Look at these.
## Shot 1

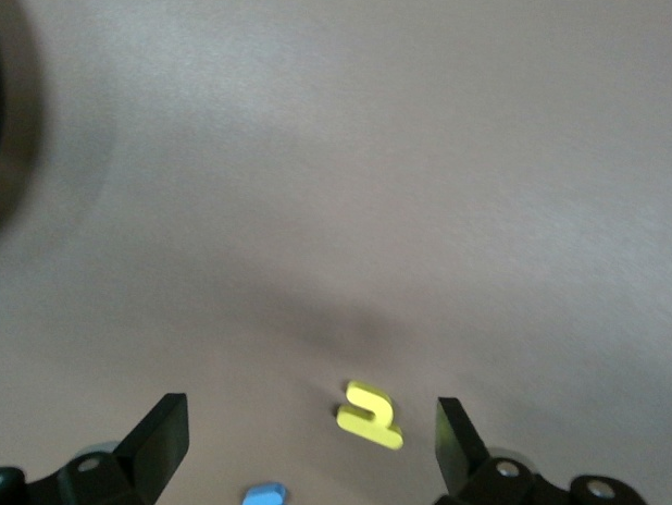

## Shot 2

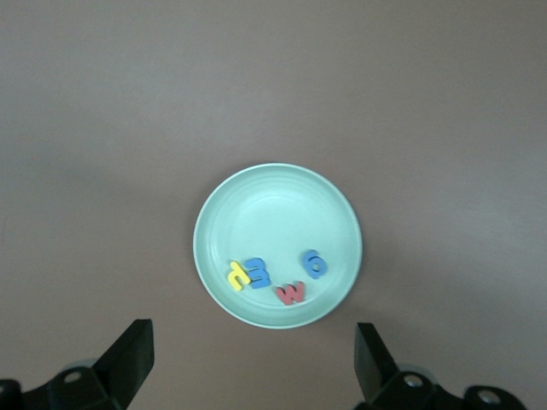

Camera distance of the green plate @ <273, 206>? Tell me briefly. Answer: 426 mm from the camera.
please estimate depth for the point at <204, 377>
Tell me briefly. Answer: Estimated at 455 mm.
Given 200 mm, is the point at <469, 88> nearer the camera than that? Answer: No.
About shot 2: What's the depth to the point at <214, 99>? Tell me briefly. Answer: Depth: 424 mm.
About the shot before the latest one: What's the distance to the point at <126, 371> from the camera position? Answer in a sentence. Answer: It's 228 mm away.
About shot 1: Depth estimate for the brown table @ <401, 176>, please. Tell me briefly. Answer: Maybe 197 mm.
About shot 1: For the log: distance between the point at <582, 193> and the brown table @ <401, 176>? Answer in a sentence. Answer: They're about 81 mm apart.
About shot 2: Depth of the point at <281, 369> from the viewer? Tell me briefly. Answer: 446 mm or so.
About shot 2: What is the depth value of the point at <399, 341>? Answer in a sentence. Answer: The camera is 431 mm from the point at <399, 341>.
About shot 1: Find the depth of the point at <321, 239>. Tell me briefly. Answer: Close to 206 mm.
